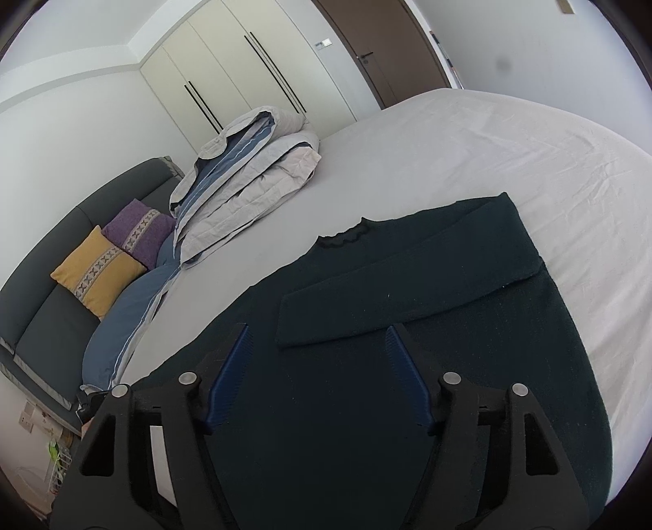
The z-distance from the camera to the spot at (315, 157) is 0.78 meters.
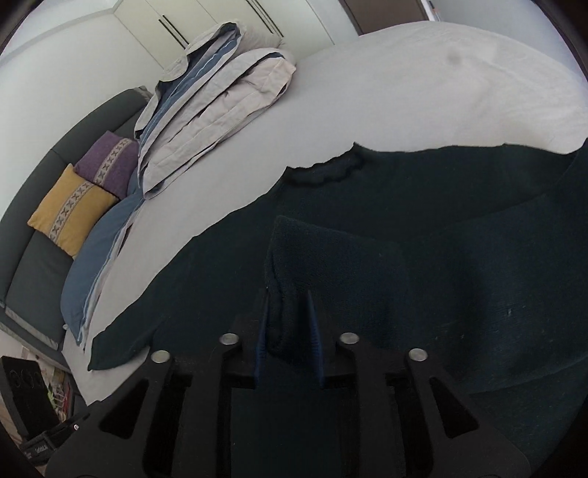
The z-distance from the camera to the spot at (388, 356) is 0.07 meters.
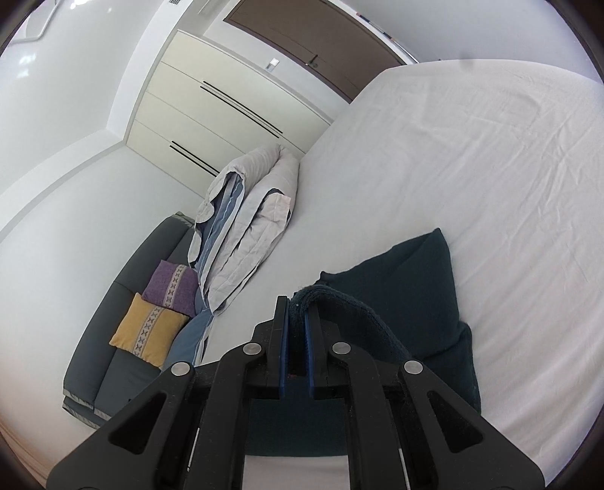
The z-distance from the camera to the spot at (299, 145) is 2.54 meters.
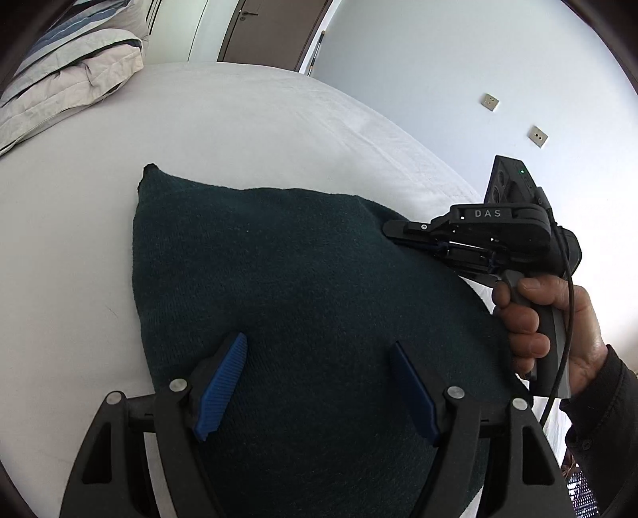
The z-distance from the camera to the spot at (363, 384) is 0.11 meters.
